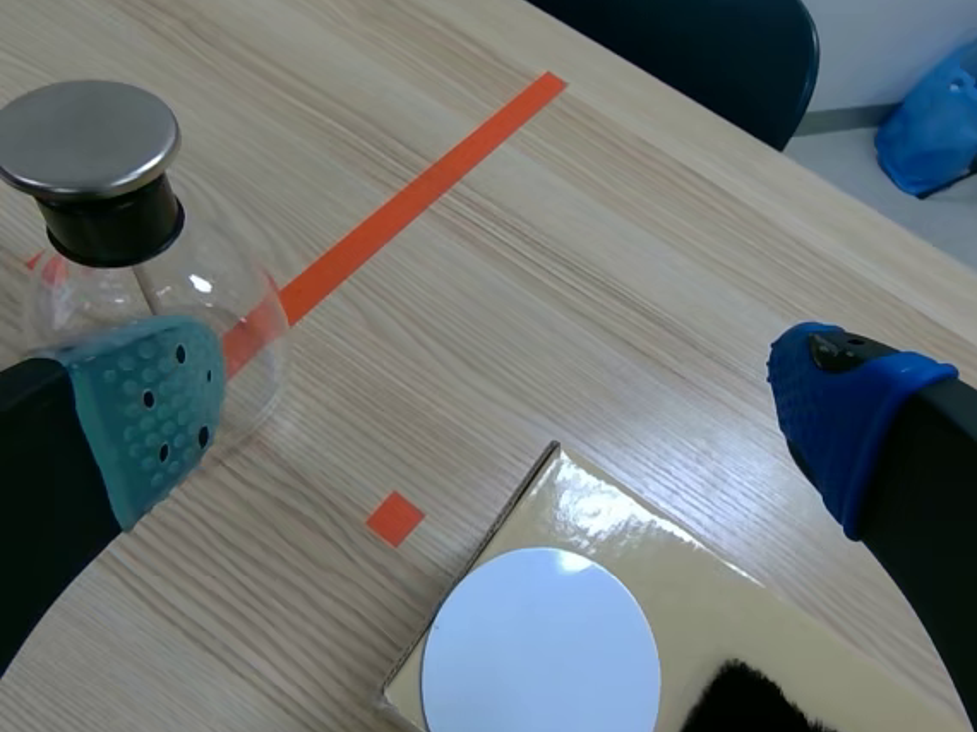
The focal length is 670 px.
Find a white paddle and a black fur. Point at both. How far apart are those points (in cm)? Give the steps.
White paddle: at (542, 654), depth ~ 19.5 cm
Black fur: at (768, 708), depth ~ 19.8 cm
Difference in the image plane ~ 7.0 cm
Depth difference = 19.8 - 19.5 = 0.3 cm
Distance = sqrt(difference in the image plane**2 + depth difference**2) = sqrt(7.0**2 + 0.3**2) = 7.0 cm
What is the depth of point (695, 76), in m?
0.533
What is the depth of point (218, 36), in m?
0.451
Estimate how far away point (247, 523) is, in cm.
29.3
